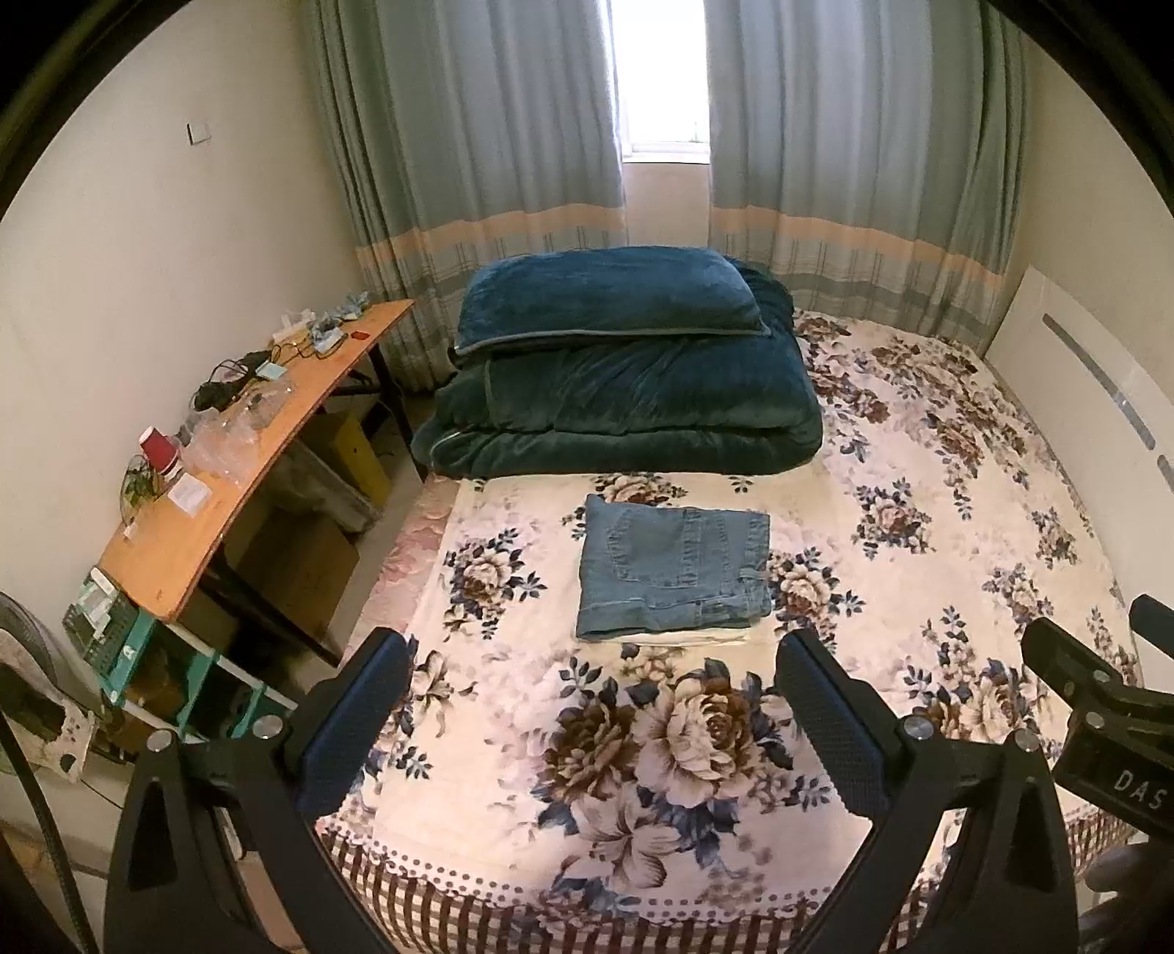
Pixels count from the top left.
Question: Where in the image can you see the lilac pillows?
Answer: Not in frame.

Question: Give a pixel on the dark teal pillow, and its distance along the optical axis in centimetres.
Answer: (610, 298), 101.7 centimetres

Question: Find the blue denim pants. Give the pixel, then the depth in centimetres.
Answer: (673, 569), 76.5 centimetres

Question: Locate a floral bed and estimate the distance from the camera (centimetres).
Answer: (954, 514), 80.4 centimetres

